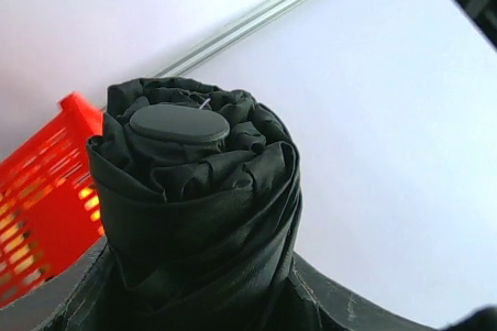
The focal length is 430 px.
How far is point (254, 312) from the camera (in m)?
0.100
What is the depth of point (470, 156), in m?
0.767
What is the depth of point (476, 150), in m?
0.768
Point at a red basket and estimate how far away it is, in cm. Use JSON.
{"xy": [22, 225], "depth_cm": 52.2}
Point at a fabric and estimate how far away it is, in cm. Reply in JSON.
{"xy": [200, 218], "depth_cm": 8.9}
